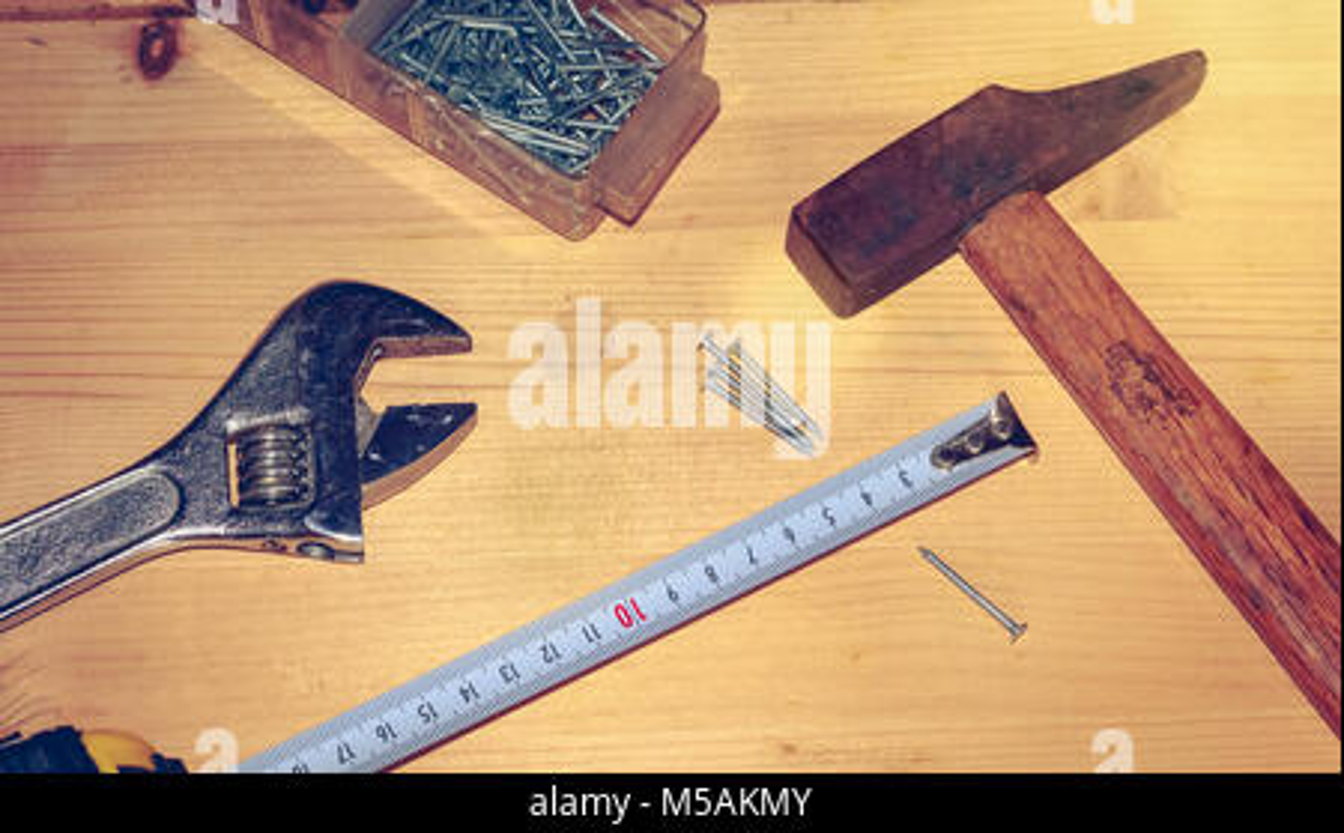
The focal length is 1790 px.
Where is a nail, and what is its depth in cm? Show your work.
Position in the image: (975, 595)
Edges: (921, 547), (1019, 634)
Apparent size = √((1019 − 921)² + (634 − 547)²) = 131 px
Physical size ≈ 2.9 cm
Distance = focal length × physical size ÷ apparent size = 1790 × 2.9 ÷ 131 = 39.6 cm
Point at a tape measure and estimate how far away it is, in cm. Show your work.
Position in the image: (652, 598)
Edges: (246, 771), (1016, 425)
Apparent size = √((1016 − 246)² + (771 − 425)²) = 844 px
Physical size ≈ 18.9 cm
Distance = focal length × physical size ÷ apparent size = 1790 × 18.9 ÷ 844 = 40.1 cm
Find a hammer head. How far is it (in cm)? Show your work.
Position in the image: (969, 174)
Edges: (798, 264), (1202, 55)
Apparent size = √((1202 − 798)² + (264 − 55)²) = 455 px
Physical size ≈ 10.2 cm
Distance = focal length × physical size ÷ apparent size = 1790 × 10.2 ÷ 455 = 40.1 cm
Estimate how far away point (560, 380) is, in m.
0.42
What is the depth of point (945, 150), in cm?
40.4
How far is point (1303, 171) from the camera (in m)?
0.43
